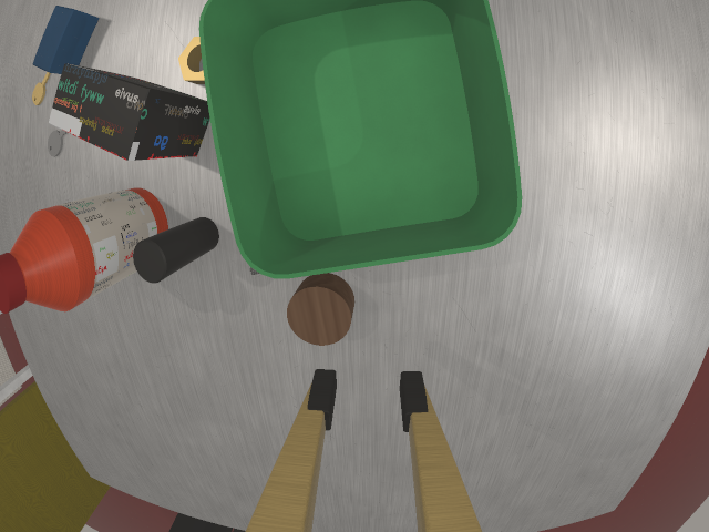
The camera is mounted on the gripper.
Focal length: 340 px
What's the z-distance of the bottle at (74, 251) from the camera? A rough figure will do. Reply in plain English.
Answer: Seen from the camera, the bottle at (74, 251) lies at a depth of 14 centimeters.
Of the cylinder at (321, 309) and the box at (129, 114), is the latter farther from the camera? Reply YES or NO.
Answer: NO
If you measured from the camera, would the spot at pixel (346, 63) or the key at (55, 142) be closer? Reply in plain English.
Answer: Of the key at (55, 142) and the spot at pixel (346, 63), the one nearer the lens is the spot at pixel (346, 63).
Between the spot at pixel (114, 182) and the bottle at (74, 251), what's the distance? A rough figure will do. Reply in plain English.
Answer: The spot at pixel (114, 182) and the bottle at (74, 251) are 12 centimeters apart.
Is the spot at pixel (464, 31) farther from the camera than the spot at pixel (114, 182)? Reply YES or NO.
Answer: NO
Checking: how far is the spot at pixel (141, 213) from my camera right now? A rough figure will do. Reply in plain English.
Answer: In camera coordinates, the spot at pixel (141, 213) has a depth of 21 centimeters.
